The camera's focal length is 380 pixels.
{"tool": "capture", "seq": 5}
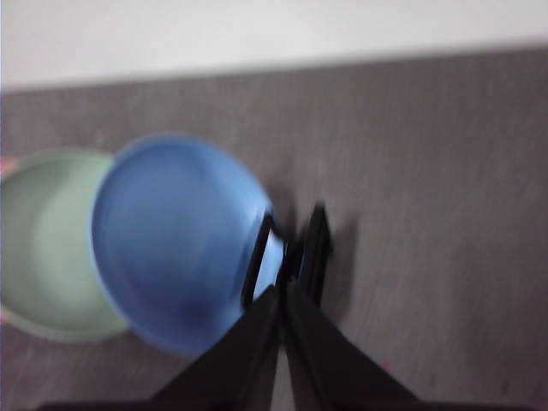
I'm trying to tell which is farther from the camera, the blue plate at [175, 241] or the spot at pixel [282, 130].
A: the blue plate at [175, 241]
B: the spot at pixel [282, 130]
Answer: B: the spot at pixel [282, 130]
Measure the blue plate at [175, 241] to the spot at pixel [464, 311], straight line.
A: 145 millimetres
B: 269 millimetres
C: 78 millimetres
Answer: B: 269 millimetres
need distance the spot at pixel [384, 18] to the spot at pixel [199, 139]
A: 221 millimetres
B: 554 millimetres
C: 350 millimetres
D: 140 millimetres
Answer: C: 350 millimetres
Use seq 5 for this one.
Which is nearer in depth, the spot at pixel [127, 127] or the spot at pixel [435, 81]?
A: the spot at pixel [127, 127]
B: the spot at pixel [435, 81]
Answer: B: the spot at pixel [435, 81]
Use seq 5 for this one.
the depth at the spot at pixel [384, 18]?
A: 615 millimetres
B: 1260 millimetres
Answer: A: 615 millimetres
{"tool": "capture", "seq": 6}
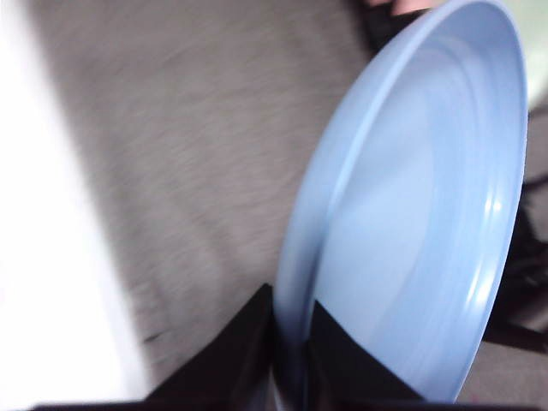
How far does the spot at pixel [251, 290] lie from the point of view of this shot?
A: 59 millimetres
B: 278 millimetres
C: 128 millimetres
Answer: B: 278 millimetres
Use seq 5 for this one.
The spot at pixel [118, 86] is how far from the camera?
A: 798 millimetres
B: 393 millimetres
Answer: A: 798 millimetres
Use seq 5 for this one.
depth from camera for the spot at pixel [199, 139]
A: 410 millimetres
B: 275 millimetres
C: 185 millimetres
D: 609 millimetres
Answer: D: 609 millimetres
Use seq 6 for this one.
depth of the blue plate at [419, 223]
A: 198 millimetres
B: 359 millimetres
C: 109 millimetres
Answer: A: 198 millimetres
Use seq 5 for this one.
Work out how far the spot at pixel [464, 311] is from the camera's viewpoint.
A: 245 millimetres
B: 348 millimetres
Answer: B: 348 millimetres
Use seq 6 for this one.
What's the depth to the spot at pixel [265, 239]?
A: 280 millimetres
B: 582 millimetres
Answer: A: 280 millimetres
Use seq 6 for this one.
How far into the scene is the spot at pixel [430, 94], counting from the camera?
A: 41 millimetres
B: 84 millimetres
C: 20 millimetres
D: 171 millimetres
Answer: D: 171 millimetres
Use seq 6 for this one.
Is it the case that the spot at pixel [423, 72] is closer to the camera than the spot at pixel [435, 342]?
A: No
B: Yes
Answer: B: Yes
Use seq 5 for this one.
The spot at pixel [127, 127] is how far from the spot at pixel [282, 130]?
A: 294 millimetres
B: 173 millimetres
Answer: A: 294 millimetres
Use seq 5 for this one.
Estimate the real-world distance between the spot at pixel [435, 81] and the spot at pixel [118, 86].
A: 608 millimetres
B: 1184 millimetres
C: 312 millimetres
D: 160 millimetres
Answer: A: 608 millimetres
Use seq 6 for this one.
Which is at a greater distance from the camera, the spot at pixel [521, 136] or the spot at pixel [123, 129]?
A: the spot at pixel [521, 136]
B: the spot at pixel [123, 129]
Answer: B: the spot at pixel [123, 129]
